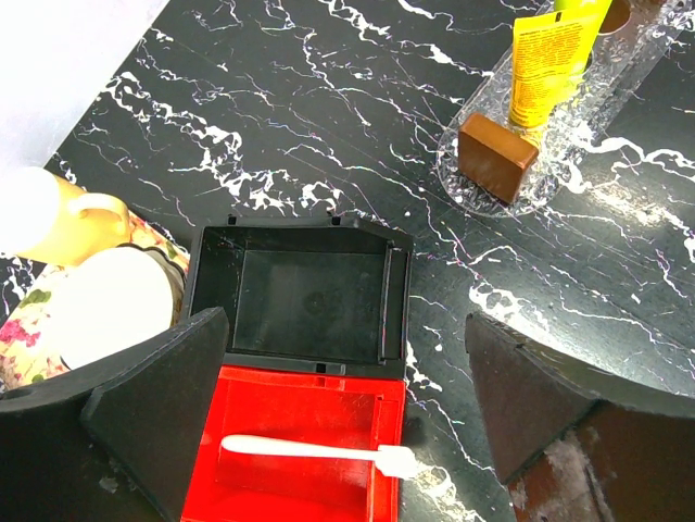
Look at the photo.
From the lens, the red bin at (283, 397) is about 38.7 cm away.
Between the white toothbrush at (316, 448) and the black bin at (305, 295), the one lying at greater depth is the black bin.
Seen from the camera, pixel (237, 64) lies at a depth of 48.3 cm.
